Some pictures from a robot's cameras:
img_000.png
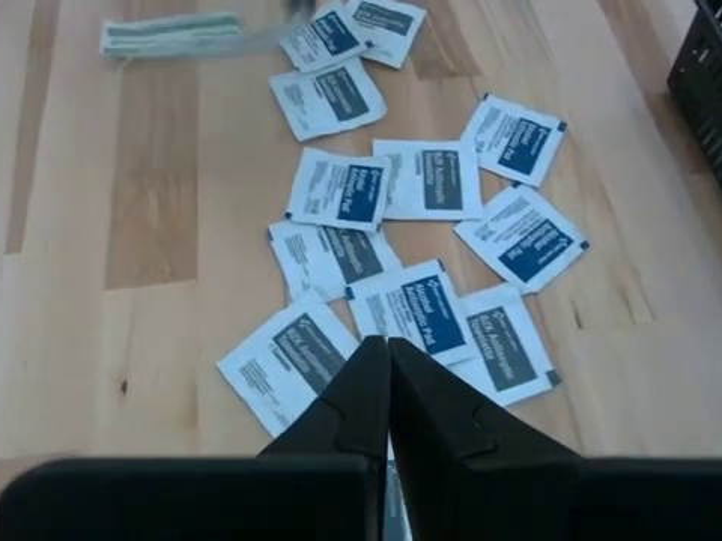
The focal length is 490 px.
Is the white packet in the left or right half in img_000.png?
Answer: Right
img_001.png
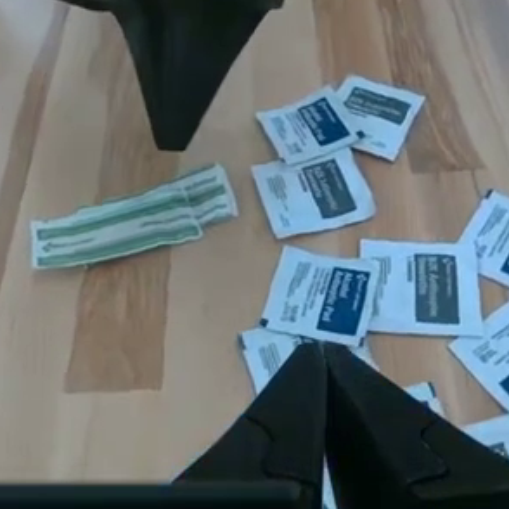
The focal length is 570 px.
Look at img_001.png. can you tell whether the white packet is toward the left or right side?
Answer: Right
